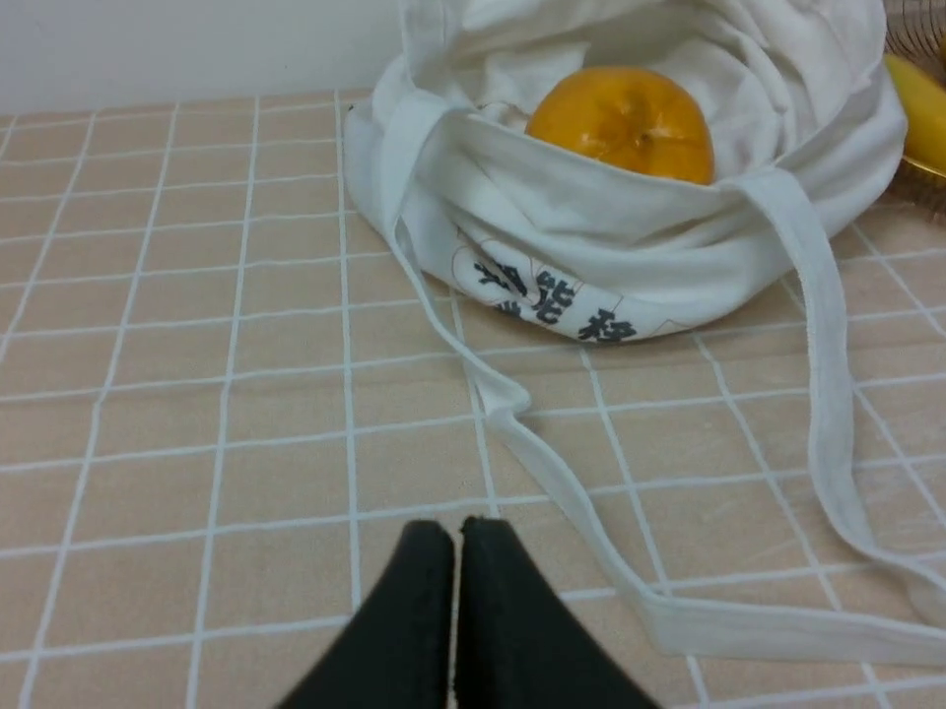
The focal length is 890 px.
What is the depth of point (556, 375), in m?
0.348
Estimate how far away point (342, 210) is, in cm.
44.4
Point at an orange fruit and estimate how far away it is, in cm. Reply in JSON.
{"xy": [621, 124], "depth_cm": 34.8}
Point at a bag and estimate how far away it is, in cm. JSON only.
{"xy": [592, 247], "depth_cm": 33.4}
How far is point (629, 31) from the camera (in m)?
0.424
